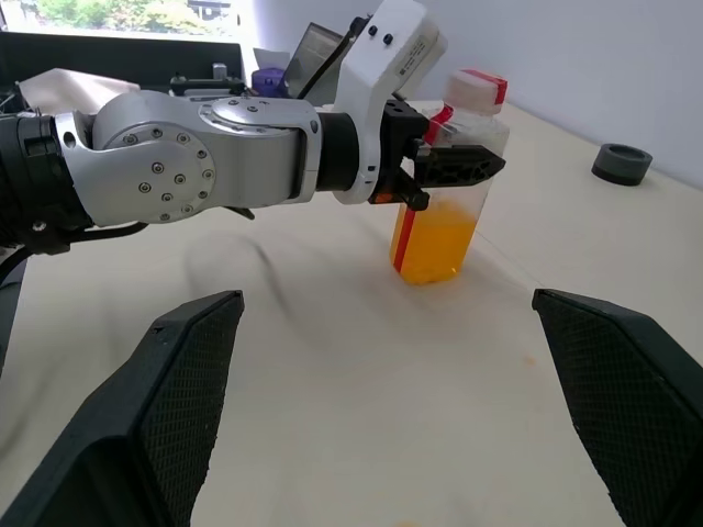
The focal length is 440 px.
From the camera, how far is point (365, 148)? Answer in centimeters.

25.5 centimeters

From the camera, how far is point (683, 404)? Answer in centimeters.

6.0 centimeters

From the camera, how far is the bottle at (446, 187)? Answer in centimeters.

29.1 centimeters

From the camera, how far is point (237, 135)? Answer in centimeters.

21.9 centimeters

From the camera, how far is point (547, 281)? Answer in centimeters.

39.1 centimeters

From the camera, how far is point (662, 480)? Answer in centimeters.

6.3 centimeters

